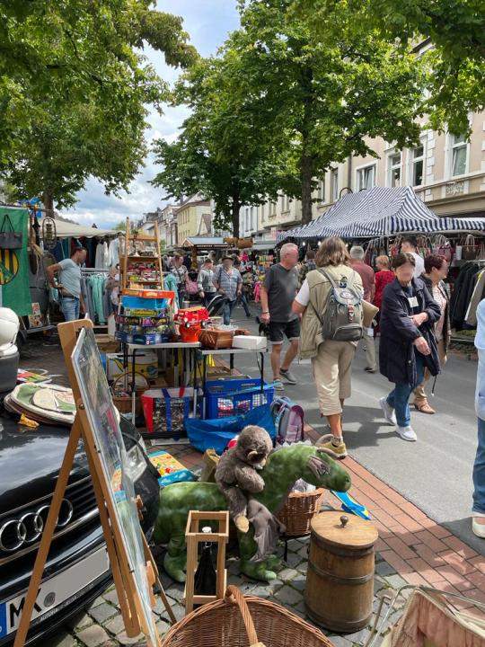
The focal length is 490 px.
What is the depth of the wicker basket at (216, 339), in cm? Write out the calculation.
Edge pixels: (199, 337), (233, 337)
Real size ≈ 34.0 cm
Size in the image = 233 − 199 = 34 px
Distance from the camera = focal length × real size / size in the image = 490 × 34.0 / 34 = 490.0 cm
